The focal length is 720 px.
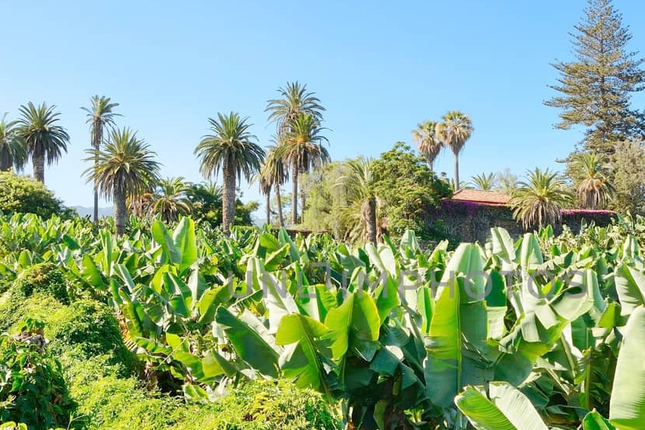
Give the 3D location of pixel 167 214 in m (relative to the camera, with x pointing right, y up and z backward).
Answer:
(-10.48, -0.09, -51.22)

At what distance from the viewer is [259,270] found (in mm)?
7719

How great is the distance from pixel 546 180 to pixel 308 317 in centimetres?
4239

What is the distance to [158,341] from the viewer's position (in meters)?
9.16

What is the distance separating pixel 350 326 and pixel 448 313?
3.14 ft

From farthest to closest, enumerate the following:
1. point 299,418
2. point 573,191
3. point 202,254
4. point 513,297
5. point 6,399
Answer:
point 573,191 > point 202,254 > point 513,297 > point 299,418 > point 6,399

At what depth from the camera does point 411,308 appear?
239 inches

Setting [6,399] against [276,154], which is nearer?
[6,399]

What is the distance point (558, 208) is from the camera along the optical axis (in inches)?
1798

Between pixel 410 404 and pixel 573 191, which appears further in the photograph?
pixel 573 191

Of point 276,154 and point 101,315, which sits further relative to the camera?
point 276,154

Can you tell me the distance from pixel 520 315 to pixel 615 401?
3.54m

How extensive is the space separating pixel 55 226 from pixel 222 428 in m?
19.5

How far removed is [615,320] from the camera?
5125mm

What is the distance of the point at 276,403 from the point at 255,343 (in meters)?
0.93

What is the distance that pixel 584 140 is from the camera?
58414mm

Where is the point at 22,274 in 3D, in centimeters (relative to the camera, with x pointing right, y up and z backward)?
(-575, -120, -1473)

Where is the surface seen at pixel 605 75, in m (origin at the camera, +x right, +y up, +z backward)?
(23.35, 11.46, -58.70)

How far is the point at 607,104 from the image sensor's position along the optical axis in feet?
191

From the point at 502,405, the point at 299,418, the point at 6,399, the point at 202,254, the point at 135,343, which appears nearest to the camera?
the point at 502,405

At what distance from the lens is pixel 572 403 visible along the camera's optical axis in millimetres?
5546

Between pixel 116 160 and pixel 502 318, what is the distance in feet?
146

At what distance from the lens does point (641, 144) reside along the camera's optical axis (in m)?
48.9
